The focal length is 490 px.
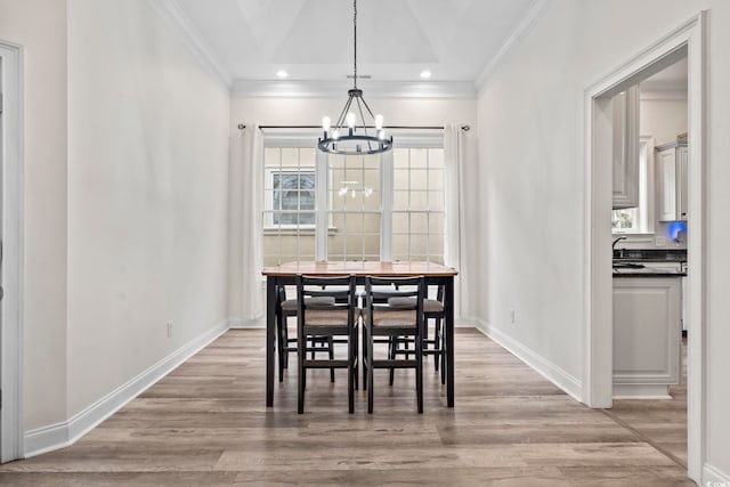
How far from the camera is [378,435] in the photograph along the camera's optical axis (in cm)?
279

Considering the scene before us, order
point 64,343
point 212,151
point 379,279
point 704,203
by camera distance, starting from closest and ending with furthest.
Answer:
1. point 704,203
2. point 64,343
3. point 379,279
4. point 212,151

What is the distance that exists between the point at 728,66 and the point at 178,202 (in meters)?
3.89

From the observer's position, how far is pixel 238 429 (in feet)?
9.41

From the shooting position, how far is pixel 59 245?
2555mm

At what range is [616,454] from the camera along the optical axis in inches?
99.8

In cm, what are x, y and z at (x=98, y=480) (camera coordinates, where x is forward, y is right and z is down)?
(226, -124, 110)

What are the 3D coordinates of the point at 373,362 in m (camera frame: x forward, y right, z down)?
(3.20, 0.06, 0.78)

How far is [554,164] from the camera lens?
379 centimetres

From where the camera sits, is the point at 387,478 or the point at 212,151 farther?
the point at 212,151

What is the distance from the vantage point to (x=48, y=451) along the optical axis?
2535 millimetres

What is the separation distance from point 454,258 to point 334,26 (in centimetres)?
301

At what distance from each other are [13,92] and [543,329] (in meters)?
3.87

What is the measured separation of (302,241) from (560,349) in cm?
359

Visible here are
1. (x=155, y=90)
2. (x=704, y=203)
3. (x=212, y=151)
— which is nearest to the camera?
(x=704, y=203)

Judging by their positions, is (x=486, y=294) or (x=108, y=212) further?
(x=486, y=294)

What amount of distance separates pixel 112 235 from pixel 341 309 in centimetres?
152

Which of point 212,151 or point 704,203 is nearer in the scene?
point 704,203

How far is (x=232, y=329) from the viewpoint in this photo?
6031mm

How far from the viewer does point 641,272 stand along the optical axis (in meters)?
3.36

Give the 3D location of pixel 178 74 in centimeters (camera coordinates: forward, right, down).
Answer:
(427, -164, -148)

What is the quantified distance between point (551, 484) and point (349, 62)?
15.1ft

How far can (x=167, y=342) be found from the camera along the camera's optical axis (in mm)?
4027
